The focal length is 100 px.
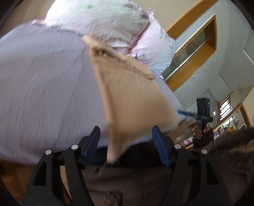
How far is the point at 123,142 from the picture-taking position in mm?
142

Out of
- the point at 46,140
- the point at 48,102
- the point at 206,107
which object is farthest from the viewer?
the point at 206,107

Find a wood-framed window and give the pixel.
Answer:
(193, 52)

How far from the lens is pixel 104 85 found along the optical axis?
19.1 centimetres

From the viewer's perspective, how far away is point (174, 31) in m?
0.65

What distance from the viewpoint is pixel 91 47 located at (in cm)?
24.7

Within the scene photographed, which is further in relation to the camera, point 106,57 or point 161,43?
point 161,43

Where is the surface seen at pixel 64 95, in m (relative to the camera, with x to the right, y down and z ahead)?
(-0.089, -0.011, 0.120)

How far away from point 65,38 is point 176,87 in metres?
2.04

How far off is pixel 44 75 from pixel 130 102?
181mm

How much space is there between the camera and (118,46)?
1.526ft

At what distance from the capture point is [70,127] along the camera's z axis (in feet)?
0.33

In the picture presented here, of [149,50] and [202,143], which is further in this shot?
[149,50]

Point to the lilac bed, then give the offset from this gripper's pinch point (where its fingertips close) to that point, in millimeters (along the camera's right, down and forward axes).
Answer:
(47, 89), offset (-111, -56, -25)

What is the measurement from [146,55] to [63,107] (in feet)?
2.11

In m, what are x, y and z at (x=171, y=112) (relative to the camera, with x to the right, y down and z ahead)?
(0.192, 0.038, 0.380)

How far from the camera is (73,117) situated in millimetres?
112

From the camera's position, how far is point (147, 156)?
0.767ft

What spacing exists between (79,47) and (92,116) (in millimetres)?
252

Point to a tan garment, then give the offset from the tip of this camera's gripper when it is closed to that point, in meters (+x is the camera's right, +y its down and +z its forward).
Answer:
(130, 98), offset (0.011, -0.047, 0.098)
